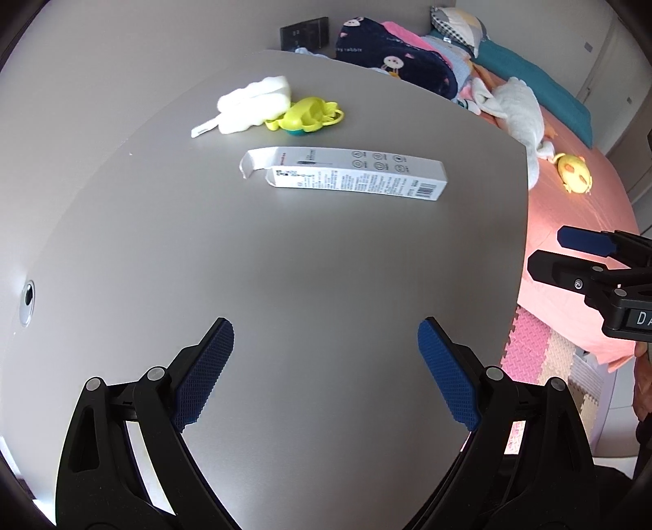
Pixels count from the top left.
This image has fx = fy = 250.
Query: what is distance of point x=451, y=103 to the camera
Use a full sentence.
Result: Point x=451, y=103 is at a depth of 28.7 cm.
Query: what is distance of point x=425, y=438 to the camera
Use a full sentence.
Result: Point x=425, y=438 is at a depth of 13.0 cm.
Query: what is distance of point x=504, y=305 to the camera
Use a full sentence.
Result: Point x=504, y=305 is at a depth of 17.0 cm.
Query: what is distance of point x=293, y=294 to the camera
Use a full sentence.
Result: Point x=293, y=294 is at a depth of 16.9 cm.
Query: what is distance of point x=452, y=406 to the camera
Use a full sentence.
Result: Point x=452, y=406 is at a depth of 7.0 cm.
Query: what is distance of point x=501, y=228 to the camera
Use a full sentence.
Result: Point x=501, y=228 is at a depth of 20.0 cm.
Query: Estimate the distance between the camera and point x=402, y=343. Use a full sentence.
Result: From the look of it, point x=402, y=343 is 15.8 cm from the camera.
